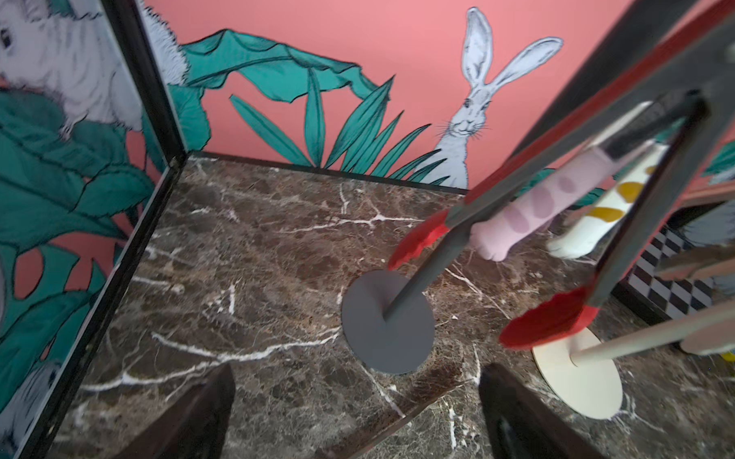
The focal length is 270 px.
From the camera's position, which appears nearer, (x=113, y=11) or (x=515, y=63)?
(x=113, y=11)

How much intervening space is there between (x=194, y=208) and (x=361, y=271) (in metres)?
0.284

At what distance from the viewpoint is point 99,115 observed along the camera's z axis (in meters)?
0.326

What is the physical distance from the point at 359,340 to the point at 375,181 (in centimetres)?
30.1

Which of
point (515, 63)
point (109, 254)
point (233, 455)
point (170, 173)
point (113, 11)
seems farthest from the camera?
point (170, 173)

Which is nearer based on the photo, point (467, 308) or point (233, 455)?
point (233, 455)

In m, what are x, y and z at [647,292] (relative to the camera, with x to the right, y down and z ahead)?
(0.507, 0.106, 0.527)

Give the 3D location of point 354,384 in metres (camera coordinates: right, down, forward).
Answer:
(-0.017, 0.181, 0.346)

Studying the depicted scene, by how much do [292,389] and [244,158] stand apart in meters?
0.398

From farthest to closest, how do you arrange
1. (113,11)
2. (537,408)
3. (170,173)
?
(170,173) > (113,11) > (537,408)

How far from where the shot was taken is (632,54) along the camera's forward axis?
12.1cm

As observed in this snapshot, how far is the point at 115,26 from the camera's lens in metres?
0.328

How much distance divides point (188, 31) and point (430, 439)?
59.4 centimetres

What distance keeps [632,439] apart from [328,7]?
69.1 cm

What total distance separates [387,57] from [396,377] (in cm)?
43.4

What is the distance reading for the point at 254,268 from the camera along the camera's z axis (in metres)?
0.395

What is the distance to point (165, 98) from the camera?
1.391ft

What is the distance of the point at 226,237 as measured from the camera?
0.410 metres

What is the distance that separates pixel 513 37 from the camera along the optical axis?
41.6cm

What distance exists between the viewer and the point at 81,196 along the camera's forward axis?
1.024 ft

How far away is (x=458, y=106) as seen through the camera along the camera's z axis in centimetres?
49.5

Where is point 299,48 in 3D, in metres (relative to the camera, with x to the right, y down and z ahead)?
(-0.103, -0.255, 0.397)

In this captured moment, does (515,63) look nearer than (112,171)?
No
